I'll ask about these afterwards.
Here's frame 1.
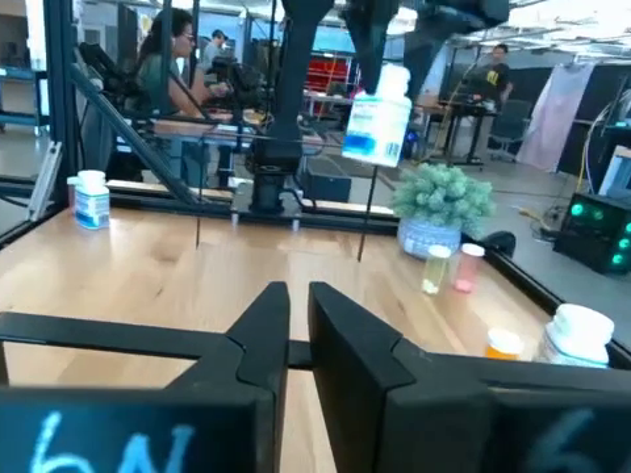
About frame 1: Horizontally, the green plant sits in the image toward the right.
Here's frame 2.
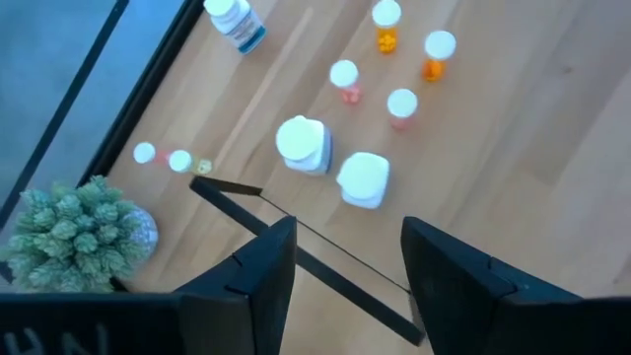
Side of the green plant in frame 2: left.
